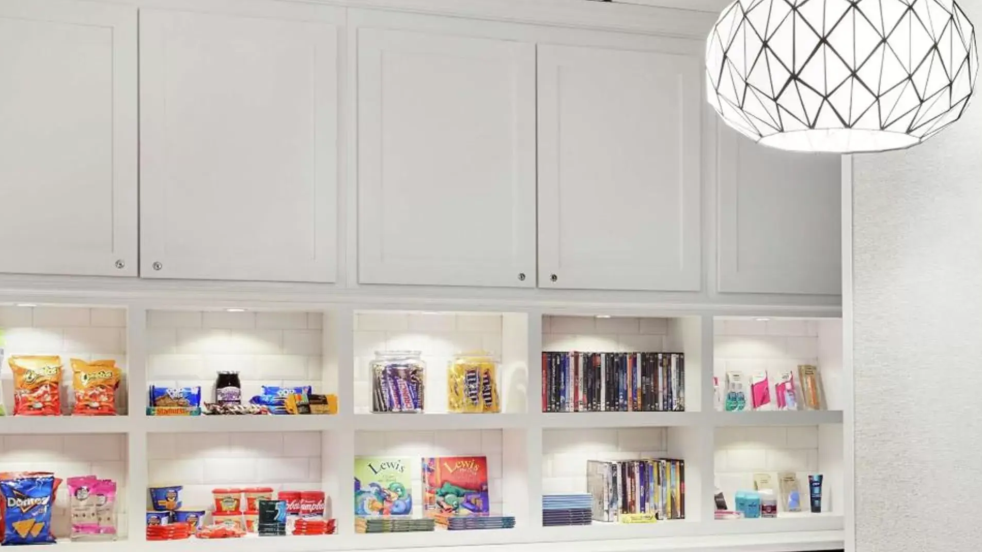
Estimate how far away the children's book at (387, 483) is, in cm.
467.2
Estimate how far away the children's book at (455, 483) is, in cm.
476.2
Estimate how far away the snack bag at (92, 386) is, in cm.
425.4
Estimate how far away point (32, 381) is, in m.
4.207
